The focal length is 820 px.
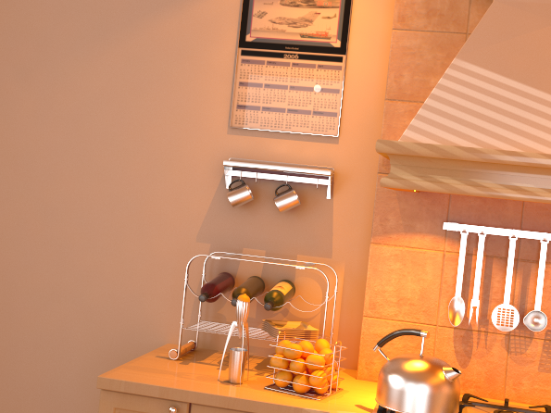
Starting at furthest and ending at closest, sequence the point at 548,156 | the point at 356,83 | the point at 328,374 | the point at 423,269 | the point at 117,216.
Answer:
the point at 117,216
the point at 356,83
the point at 423,269
the point at 328,374
the point at 548,156

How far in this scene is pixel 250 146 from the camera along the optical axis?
309 cm

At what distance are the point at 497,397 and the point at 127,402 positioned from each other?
48.0 inches

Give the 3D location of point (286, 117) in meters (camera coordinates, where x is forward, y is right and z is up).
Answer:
(3.06, 0.04, 0.33)

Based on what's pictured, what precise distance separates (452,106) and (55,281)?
176 centimetres

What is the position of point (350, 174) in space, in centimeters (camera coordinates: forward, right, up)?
(301, 28, 12)

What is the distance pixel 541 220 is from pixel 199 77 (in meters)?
1.36

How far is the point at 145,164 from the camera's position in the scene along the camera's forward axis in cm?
319

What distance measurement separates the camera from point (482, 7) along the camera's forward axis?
2758mm

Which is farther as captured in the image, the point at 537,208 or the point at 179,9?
the point at 179,9

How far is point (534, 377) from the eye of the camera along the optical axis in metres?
2.72

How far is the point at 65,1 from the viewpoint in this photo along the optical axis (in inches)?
128

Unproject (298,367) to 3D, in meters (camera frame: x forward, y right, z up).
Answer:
(2.56, 0.07, -0.50)

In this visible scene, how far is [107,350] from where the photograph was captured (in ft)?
10.6

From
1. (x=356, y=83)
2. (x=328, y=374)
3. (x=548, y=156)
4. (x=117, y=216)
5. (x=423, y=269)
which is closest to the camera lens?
(x=548, y=156)

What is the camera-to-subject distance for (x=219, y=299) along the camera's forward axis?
123 inches

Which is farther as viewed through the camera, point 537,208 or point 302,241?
point 302,241

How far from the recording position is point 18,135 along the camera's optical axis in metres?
3.31

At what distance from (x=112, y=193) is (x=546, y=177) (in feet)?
5.57

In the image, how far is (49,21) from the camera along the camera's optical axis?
10.8ft

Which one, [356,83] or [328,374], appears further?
[356,83]

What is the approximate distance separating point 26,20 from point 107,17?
35cm

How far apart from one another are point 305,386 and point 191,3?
1.52 meters
